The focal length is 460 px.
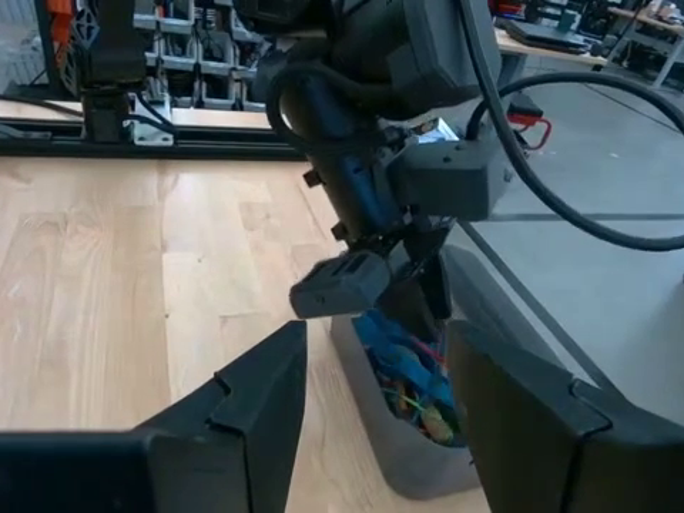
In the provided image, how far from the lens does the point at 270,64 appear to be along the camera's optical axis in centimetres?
29.2

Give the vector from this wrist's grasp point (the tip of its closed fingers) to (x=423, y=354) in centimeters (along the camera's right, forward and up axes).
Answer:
(6.1, 28.1, -6.3)

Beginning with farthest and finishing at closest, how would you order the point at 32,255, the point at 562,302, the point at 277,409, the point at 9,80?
1. the point at 9,80
2. the point at 562,302
3. the point at 32,255
4. the point at 277,409

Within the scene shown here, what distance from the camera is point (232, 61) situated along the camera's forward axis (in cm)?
219.7

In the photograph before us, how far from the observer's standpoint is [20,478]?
0.035 metres

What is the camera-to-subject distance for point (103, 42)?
1.675 feet

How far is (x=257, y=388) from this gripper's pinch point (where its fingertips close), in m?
0.044

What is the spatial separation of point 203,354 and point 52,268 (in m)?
0.180

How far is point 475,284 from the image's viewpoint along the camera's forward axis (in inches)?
16.84

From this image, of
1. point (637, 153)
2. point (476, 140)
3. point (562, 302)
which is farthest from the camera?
point (637, 153)

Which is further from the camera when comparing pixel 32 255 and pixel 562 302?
pixel 562 302

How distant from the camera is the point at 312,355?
0.408 metres

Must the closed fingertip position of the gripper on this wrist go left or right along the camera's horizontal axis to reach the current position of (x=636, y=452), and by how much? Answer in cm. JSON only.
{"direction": "right", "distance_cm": 2.4}

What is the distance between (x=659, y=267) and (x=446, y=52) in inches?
104.80

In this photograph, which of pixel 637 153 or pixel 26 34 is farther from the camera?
pixel 637 153

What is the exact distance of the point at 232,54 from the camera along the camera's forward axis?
218.0 centimetres

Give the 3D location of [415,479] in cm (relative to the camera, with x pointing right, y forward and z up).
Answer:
(4.9, 30.7, -14.9)

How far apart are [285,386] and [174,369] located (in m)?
0.321

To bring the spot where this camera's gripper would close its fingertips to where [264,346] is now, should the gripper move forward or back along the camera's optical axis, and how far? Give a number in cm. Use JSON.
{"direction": "back", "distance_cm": 2.2}

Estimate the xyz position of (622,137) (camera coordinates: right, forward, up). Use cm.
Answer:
(241.1, 401.6, 102.5)

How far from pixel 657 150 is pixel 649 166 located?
0.473m

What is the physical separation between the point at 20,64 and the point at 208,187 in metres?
2.842

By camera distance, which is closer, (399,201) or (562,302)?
(399,201)

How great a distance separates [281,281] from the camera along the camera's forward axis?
478 millimetres

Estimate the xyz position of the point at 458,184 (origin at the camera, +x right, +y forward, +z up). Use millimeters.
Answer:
(66, 267, 41)

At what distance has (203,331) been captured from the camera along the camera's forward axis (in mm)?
404

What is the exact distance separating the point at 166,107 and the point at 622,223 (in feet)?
9.035
